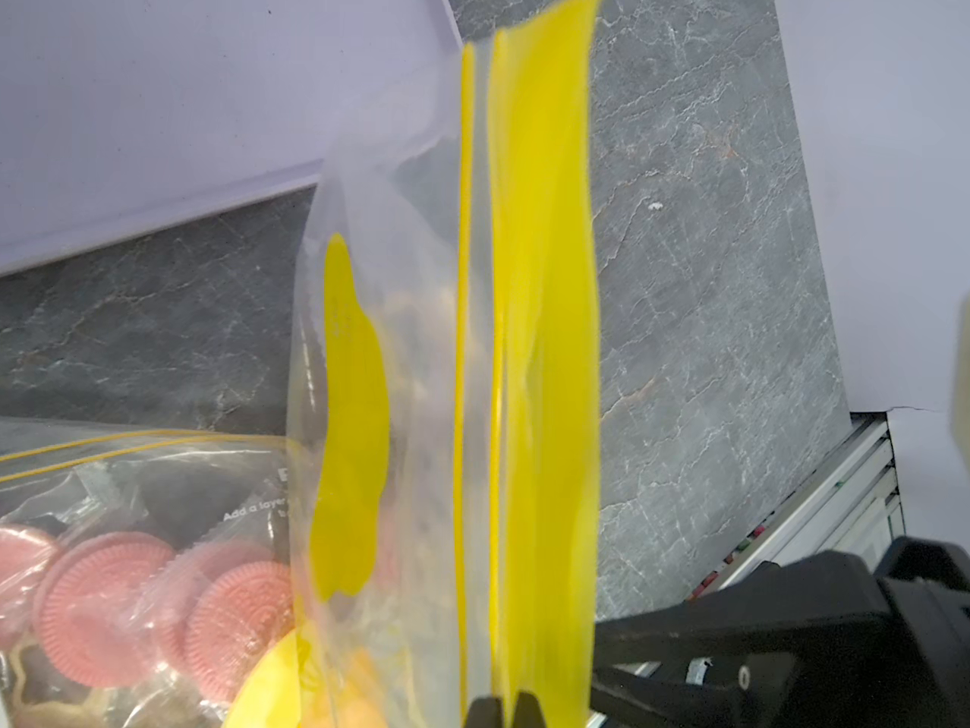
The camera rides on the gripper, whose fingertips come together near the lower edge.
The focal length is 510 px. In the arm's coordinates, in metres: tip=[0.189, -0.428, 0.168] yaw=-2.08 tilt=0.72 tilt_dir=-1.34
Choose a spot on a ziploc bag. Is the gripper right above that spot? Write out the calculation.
Ziploc bag: at (32, 710)
Spot straight below the gripper: (304, 562)
Gap right in the picture ≈ -0.083 m
Gap up in the picture ≈ -0.023 m
Picture right, in the arm's axes = (cos(yaw), sin(yaw)) = (cos(-2.08), sin(-2.08)) = (-0.487, -0.873)
Picture up, in the arm's axes = (-sin(yaw), cos(yaw)) = (0.873, -0.487)
Move = gap right * picture right + gap up * picture up = -0.083 * (-0.487, -0.873) + (-0.023) * (0.873, -0.487) = (0.020, 0.084) m
Goal = tip + move = (0.189, -0.428) + (0.020, 0.084) = (0.209, -0.344) m
Distance to move = sqrt(0.020^2 + 0.084^2) = 0.086 m
Lined up (within 0.02 m)? 0.086 >= 0.02, so no
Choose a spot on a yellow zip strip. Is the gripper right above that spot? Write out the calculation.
Yellow zip strip: at (199, 438)
Spot straight below the gripper: (304, 562)
Gap right in the picture ≈ -0.038 m
Gap up in the picture ≈ 0.050 m
Picture right, in the arm's axes = (cos(yaw), sin(yaw)) = (cos(-2.08), sin(-2.08)) = (-0.487, -0.873)
Picture up, in the arm's axes = (-sin(yaw), cos(yaw)) = (0.873, -0.487)
Move = gap right * picture right + gap up * picture up = -0.038 * (-0.487, -0.873) + 0.050 * (0.873, -0.487) = (0.062, 0.009) m
Goal = tip + move = (0.189, -0.428) + (0.062, 0.009) = (0.251, -0.419) m
Distance to move = sqrt(0.062^2 + 0.009^2) = 0.063 m
Lined up (within 0.02 m)? 0.063 >= 0.02, so no
